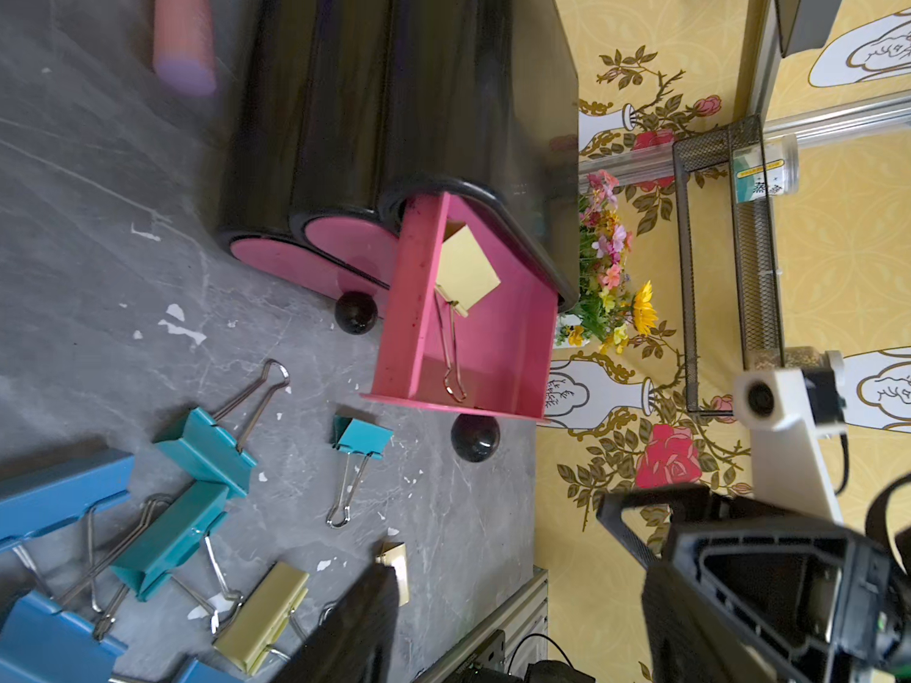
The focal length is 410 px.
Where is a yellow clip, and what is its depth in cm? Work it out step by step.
Location: (253, 632)
Edges: (247, 600), (283, 628)
Span in the image = √((283 − 247)² + (628 − 600)²) = 46 px
True span ≈ 2.8 cm
Distance from the camera = focal length × true span / span in the image = 410 × 2.8 / 46 = 25.0 cm
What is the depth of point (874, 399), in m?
0.626
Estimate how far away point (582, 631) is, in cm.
73.4
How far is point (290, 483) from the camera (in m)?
0.285
